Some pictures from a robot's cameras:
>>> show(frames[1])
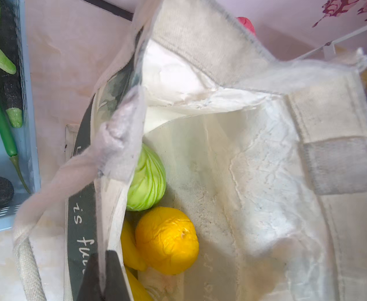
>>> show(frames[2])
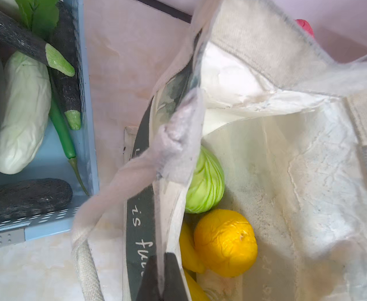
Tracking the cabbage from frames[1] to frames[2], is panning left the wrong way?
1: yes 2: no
1: yes
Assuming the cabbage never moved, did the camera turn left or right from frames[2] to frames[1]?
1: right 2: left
1: right
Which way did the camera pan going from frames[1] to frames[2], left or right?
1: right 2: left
2: left
